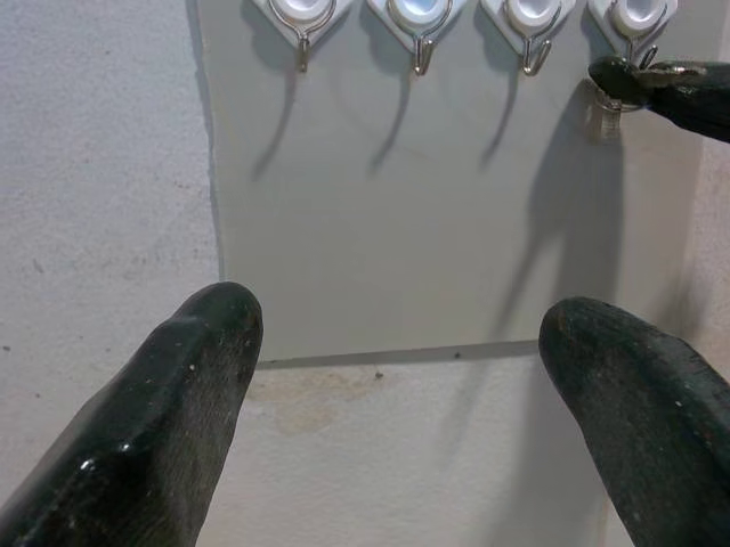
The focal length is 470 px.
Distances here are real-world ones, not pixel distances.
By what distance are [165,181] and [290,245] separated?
0.241 feet

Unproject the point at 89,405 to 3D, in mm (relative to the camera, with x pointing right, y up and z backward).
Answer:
(-38, -18, -63)

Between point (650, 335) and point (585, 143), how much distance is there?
228 mm

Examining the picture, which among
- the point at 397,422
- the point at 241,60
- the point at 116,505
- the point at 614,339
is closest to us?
the point at 116,505

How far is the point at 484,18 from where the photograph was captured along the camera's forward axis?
24.1cm

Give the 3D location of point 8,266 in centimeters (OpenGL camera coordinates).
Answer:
(-19.2, 0.3, -24.4)

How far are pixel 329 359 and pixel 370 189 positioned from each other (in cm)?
10.7

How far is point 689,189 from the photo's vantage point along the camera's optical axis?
0.947 feet

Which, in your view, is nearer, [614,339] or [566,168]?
[614,339]

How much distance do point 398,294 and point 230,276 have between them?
98 mm

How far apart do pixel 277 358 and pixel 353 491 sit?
11.3 cm

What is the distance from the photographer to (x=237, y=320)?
8.7 cm

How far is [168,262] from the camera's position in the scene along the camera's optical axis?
25.6 centimetres

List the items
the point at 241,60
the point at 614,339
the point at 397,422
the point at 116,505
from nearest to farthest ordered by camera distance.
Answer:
1. the point at 116,505
2. the point at 614,339
3. the point at 241,60
4. the point at 397,422

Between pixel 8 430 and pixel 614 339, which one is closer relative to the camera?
pixel 614 339

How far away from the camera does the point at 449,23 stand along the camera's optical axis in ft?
0.784

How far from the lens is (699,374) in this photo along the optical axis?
6.6 centimetres

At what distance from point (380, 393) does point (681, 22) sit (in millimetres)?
282

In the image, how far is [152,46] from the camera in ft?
0.737

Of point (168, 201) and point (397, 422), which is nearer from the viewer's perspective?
point (168, 201)

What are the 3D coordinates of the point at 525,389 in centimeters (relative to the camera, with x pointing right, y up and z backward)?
(10.7, -7.9, -31.1)

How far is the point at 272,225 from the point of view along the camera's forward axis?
257 mm

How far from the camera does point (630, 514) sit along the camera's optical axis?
0.073m
